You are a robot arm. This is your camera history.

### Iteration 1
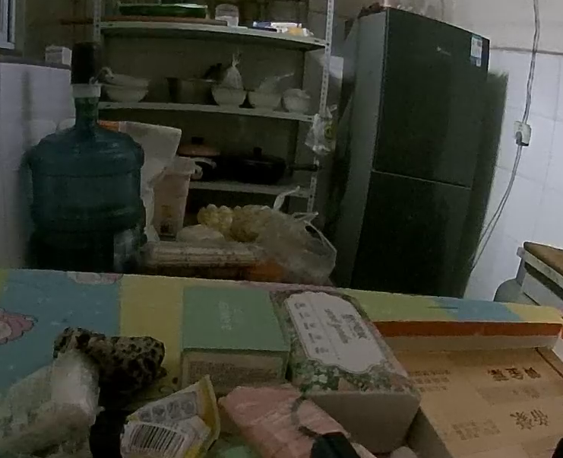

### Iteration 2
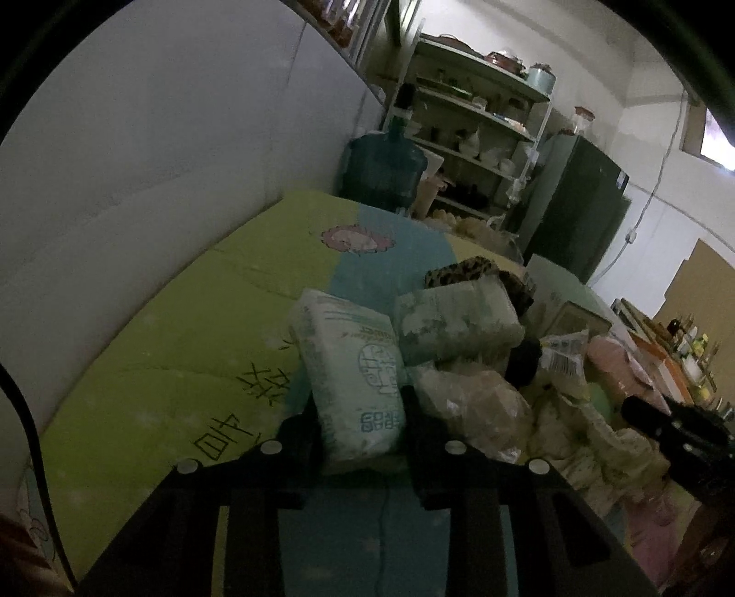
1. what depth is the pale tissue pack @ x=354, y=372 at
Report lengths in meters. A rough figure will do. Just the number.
0.1
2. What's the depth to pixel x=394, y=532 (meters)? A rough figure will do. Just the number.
0.1
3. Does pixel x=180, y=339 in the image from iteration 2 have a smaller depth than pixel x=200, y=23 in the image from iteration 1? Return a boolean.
true
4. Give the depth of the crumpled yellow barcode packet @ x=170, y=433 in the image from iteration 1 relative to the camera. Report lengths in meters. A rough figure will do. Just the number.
0.2
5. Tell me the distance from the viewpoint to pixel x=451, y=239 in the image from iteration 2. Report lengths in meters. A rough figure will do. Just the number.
0.4
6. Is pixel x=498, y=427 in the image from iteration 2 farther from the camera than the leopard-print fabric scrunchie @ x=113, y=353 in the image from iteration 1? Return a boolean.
false
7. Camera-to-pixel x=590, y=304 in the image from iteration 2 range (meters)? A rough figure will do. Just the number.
0.2
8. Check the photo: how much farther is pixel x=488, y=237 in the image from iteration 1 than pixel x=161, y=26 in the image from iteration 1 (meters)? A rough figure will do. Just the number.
0.5
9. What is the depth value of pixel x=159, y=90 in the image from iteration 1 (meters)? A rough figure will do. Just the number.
2.0
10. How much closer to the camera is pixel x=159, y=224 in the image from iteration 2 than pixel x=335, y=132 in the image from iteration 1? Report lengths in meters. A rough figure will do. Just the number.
2.3
